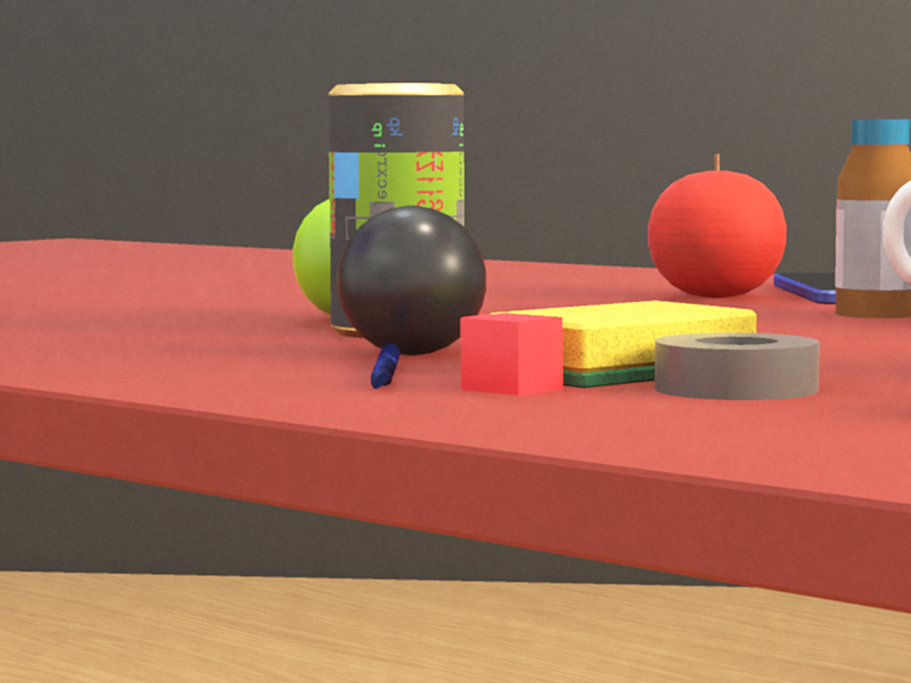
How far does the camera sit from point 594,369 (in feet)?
2.615

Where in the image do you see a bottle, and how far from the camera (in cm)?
(864, 221), 107.7 cm

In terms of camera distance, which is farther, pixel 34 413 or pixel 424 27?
pixel 424 27

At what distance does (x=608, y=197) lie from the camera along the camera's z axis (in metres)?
3.706

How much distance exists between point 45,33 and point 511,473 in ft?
10.856

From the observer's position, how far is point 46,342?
97.3 centimetres

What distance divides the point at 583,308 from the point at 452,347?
0.338 feet

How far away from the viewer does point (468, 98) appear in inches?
146.33

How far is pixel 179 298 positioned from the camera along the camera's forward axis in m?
1.227

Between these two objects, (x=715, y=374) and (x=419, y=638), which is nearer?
(x=715, y=374)

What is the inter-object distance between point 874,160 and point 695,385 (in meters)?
0.358

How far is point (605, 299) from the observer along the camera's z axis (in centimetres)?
120.8

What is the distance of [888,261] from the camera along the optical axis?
3.531 ft

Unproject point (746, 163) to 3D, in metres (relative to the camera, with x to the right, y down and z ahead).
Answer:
(0.523, -0.320, 3.672)

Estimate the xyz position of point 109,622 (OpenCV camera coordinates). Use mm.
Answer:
(-593, 482, 3502)

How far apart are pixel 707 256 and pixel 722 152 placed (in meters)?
2.537

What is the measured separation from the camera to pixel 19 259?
1.603 meters

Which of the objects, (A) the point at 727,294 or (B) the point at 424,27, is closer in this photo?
(A) the point at 727,294
